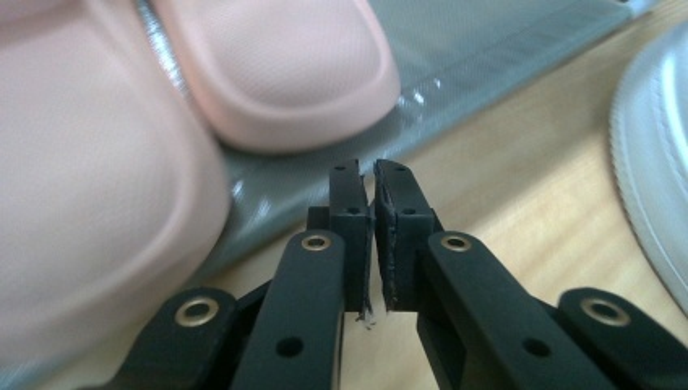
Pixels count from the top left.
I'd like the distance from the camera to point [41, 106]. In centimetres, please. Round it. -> Roughly 11 cm from the viewpoint.
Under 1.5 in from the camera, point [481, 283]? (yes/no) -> no
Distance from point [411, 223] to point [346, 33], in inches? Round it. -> Around 4 in.
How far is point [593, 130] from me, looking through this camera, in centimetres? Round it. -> Somewhere near 17 cm.
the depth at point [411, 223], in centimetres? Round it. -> Roughly 8 cm from the viewpoint.
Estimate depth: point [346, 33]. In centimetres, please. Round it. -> It's roughly 15 cm from the lens.
